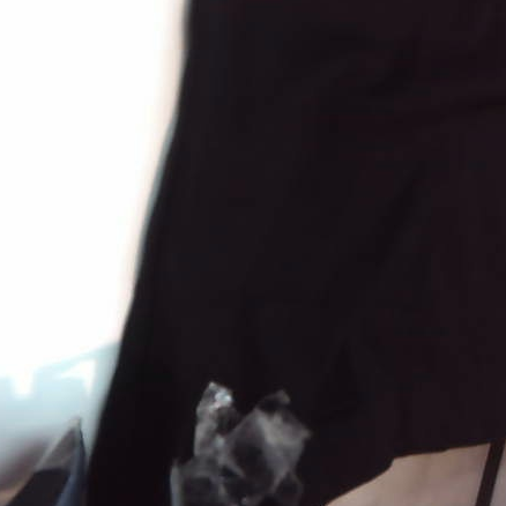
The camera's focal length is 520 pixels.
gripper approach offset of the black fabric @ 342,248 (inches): 3.2
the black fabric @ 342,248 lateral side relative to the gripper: right
